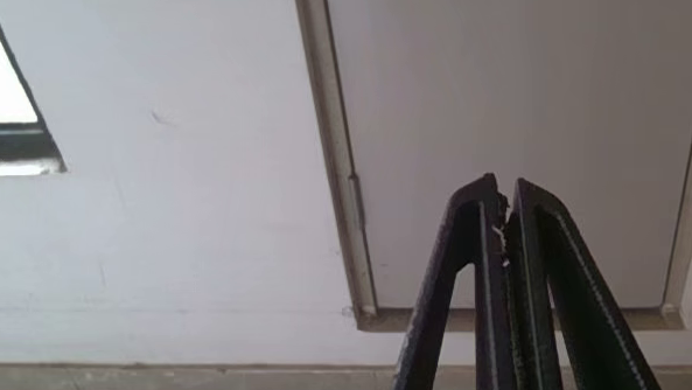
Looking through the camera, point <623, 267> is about 1.196 meters away.
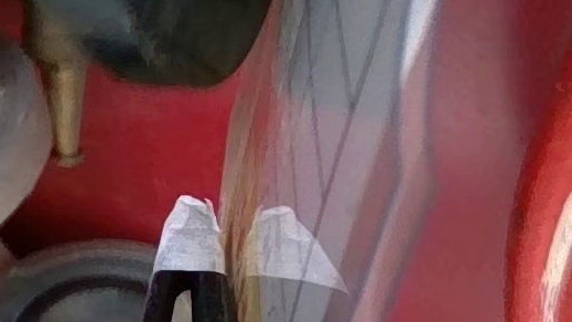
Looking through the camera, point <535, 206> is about 0.169 meters away.
